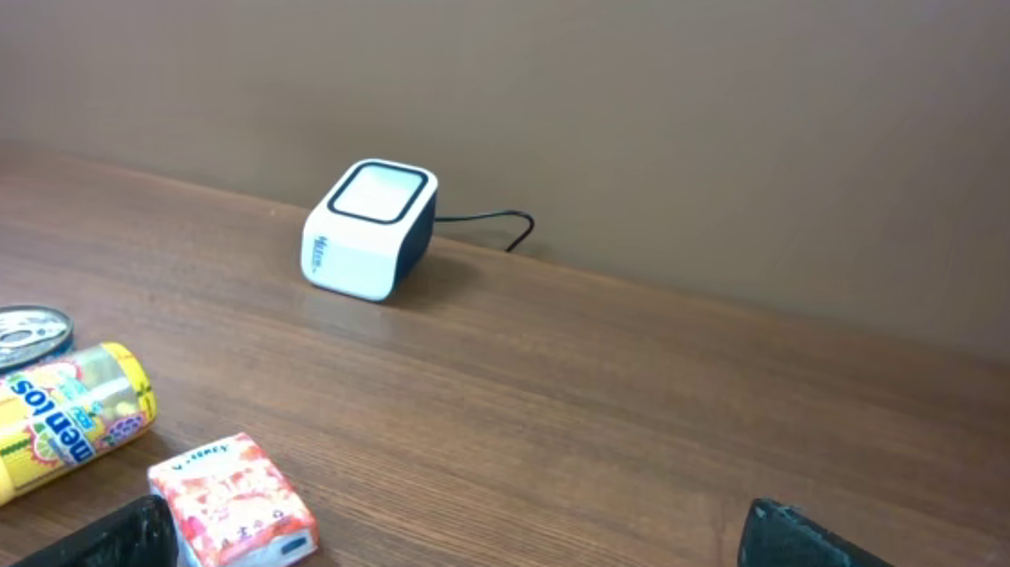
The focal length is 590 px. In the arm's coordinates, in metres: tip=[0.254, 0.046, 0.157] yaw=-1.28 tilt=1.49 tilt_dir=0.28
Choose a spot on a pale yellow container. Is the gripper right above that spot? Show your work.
Pale yellow container: pixel (8, 432)
Where the gripper would land: below the image
Offset right in the image ≈ -0.197 m
Offset up in the image ≈ 0.141 m
Image right, in the arm's axes = (cos(yaw), sin(yaw)) = (cos(-1.28), sin(-1.28)) = (0.287, -0.958)
Image up, in the arm's axes = (-sin(yaw), cos(yaw)) = (0.958, 0.287)
Move = offset right × image right + offset up × image up = -0.197 × (0.287, -0.958) + 0.141 × (0.958, 0.287) = (0.079, 0.229) m
New position = tip + move = (0.254, 0.046) + (0.079, 0.229) = (0.333, 0.275) m
Distance to move = √(0.079² + 0.229²) = 0.242 m
Lined up (within 0.02 m)? 0.242 ≥ 0.02, so no
